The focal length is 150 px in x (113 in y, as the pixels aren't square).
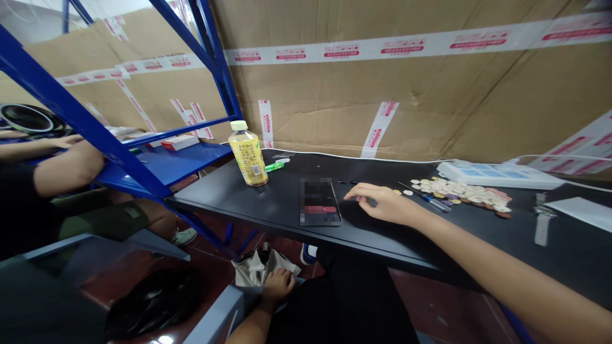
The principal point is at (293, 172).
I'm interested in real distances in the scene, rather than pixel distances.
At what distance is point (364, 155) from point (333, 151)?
107 millimetres

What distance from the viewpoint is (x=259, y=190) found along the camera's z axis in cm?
40.6

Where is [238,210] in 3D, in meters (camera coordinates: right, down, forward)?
(-0.124, 0.116, 0.343)

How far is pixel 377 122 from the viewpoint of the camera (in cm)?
46.8

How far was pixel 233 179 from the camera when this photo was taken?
0.467m

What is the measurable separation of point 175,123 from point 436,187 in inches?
40.55

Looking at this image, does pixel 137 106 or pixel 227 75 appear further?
pixel 137 106

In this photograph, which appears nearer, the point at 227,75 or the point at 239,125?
the point at 239,125

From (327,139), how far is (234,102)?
36.4cm

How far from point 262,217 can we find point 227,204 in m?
0.107

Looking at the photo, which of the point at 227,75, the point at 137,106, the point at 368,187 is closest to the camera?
the point at 368,187

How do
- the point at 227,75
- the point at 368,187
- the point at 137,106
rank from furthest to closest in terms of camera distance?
the point at 137,106, the point at 227,75, the point at 368,187

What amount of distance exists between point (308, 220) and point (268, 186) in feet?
0.558

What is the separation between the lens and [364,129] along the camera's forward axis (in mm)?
491

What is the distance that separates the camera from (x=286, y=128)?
56.7cm

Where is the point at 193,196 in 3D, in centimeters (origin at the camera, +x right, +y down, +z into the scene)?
(-25.9, 8.7, 39.6)

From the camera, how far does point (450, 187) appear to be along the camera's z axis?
36.7cm

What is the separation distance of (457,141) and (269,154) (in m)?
0.615

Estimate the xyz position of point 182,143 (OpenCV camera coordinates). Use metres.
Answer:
(-0.492, -0.162, 0.674)

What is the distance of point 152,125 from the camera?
2.638 ft

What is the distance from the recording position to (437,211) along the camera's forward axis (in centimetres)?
32.1

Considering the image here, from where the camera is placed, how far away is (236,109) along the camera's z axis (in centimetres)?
53.9
